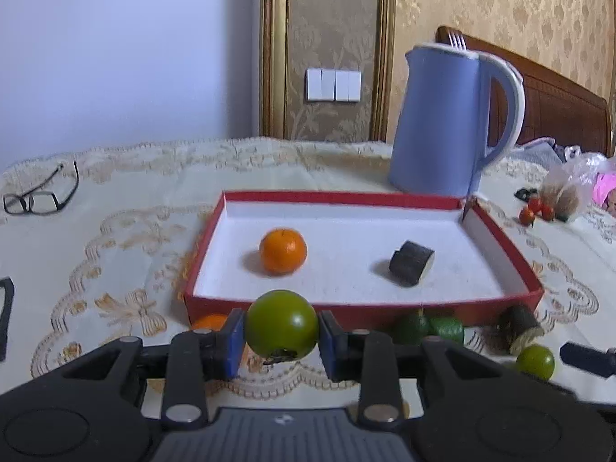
Prompt: To stretch a string straight from the camera to one object, which needs the shorter string, the orange at pixel (283, 251) or the green fruit at pixel (281, 323)?
Response: the green fruit

Prompt: Imagine walking toward the camera from a point far beyond both objects along its line of sight. Which would you reach first, the orange at pixel (283, 251) or the green fruit at pixel (281, 323)?
Response: the orange

